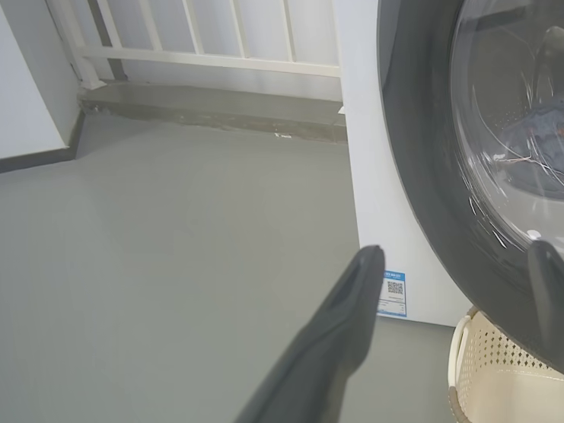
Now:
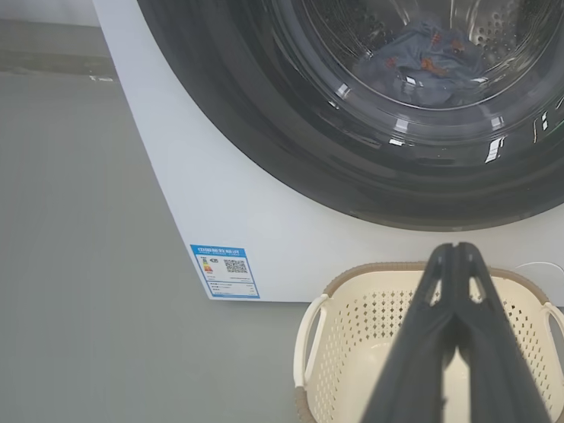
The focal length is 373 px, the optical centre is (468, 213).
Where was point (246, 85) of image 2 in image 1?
[433, 152]
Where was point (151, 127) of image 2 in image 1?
[359, 179]
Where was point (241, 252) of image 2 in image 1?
[402, 277]
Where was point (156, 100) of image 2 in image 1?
[366, 161]
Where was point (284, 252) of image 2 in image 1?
[433, 279]
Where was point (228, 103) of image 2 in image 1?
[419, 165]
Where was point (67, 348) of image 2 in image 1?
[266, 340]
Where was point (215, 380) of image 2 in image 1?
[373, 380]
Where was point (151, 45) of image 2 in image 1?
[370, 123]
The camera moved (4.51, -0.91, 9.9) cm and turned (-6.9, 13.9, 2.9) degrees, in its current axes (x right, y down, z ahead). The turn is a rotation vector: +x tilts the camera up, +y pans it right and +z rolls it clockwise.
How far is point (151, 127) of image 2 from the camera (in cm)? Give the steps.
In image 1: (359, 179)
Lens distortion: too large to triangulate
Depth by eye ≈ 37.3 cm
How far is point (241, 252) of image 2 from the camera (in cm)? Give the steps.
In image 1: (402, 277)
Lens distortion: small
Corrected for the turn = (402, 277) rotated by (6.9, -13.9, -2.9) degrees = (307, 240)
Disparity in x = 307 − 241 = 66 px
Pixels from centre = 307 − 468 = -161 px
Depth = (focal length × move right − pixels from centre × move ahead) ÷ disparity = (373 × 4.51 − (-161) × 9.9) ÷ 66 = (1682.23 − (-1593.9)) ÷ 66 = 3276.13 ÷ 66 = 49.6 cm
